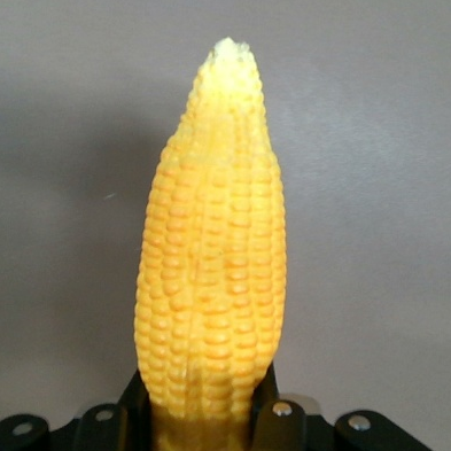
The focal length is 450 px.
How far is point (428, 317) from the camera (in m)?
0.247
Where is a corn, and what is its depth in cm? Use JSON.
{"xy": [212, 263], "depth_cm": 11.7}
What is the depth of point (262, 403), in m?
0.123
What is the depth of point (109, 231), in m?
0.231
